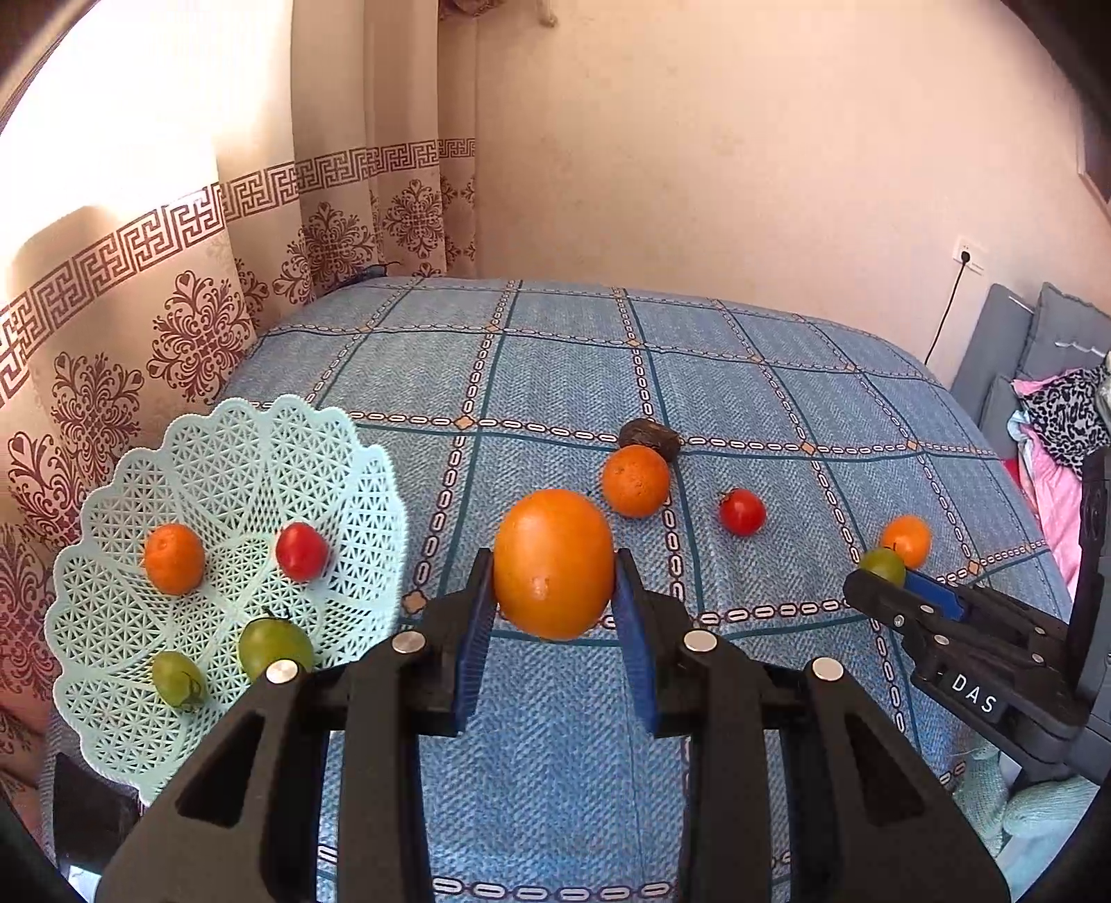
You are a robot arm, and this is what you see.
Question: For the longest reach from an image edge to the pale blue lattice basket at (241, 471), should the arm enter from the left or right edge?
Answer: right

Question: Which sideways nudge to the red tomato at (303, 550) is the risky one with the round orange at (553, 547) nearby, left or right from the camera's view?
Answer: right

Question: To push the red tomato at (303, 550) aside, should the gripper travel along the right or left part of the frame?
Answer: left

